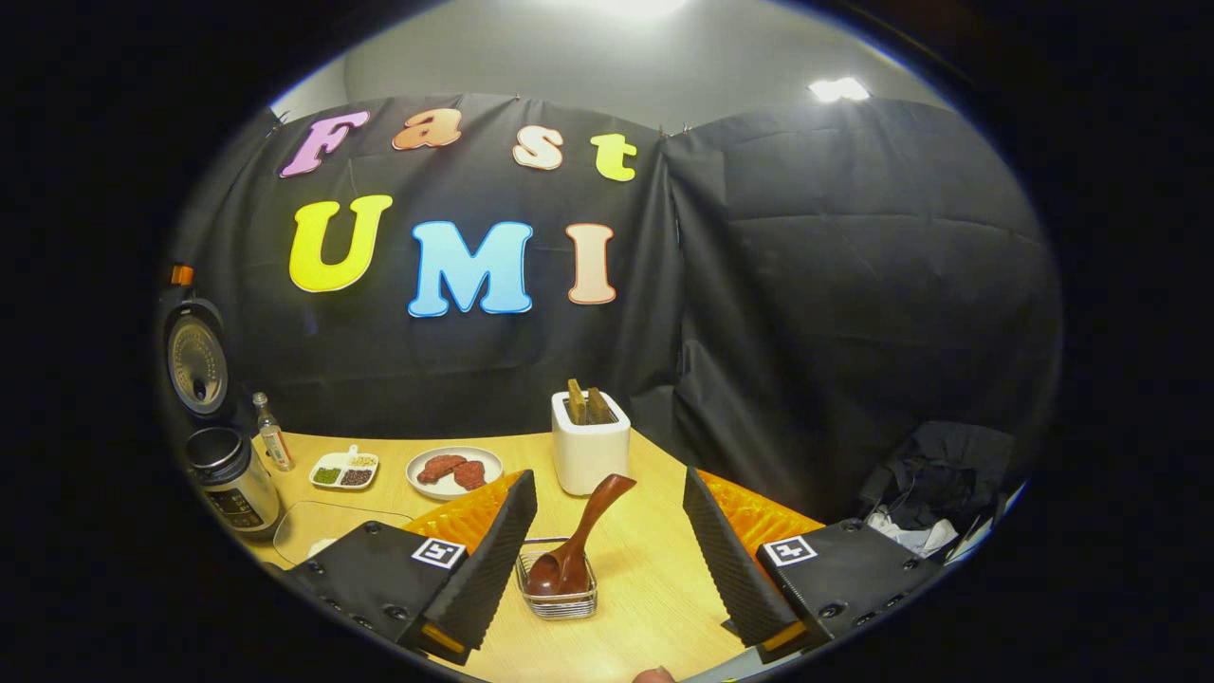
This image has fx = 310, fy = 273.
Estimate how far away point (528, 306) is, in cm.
87.2
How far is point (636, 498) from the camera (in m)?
0.494
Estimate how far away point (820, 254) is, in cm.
72.3
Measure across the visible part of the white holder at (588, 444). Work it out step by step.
Physical size: about 12.4 cm
Edges: (554, 444), (628, 440)
Size in pixels = sqrt((628 - 554)^2 + (444 - 440)^2) = 74 px
